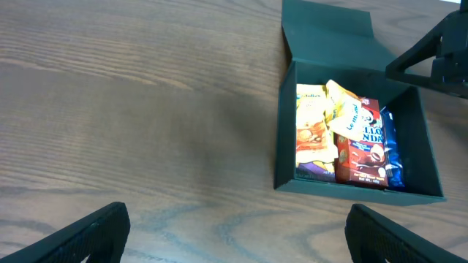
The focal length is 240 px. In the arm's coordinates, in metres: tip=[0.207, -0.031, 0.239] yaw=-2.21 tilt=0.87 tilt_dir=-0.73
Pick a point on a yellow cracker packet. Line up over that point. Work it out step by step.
Yellow cracker packet: at (344, 120)
Spot straight below the gripper: (213, 229)
Error right in the image: about 0.179 m
Error up in the image: about 0.145 m
Image right, in the arm's axes = (cos(yaw), sin(yaw)) = (cos(-2.21), sin(-2.21)) = (-0.597, -0.803)
Image up, in the arm's axes = (-sin(yaw), cos(yaw)) = (0.803, -0.597)
Move = error right * image right + error up * image up = 0.179 * (-0.597, -0.803) + 0.145 * (0.803, -0.597) = (0.010, -0.230) m
Target = tip + move = (0.207, -0.031) + (0.010, -0.230) = (0.217, -0.261) m
Distance to move = sqrt(0.010^2 + (-0.230)^2) = 0.230 m
Lined up already (within 0.02 m)? 0.230 >= 0.02, so no
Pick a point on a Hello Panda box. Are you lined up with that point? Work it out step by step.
Hello Panda box: at (361, 161)
Spot straight below the gripper: (213, 229)
Error right in the image: about 0.201 m
Error up in the image: about 0.088 m
Image right, in the arm's axes = (cos(yaw), sin(yaw)) = (cos(-2.21), sin(-2.21)) = (-0.597, -0.803)
Image up, in the arm's axes = (-sin(yaw), cos(yaw)) = (0.803, -0.597)
Move = error right * image right + error up * image up = 0.201 * (-0.597, -0.803) + 0.088 * (0.803, -0.597) = (-0.049, -0.214) m
Target = tip + move = (0.207, -0.031) + (-0.049, -0.214) = (0.158, -0.245) m
Distance to move = sqrt((-0.049)^2 + (-0.214)^2) = 0.220 m
Lined up (within 0.02 m)? 0.220 >= 0.02, so no
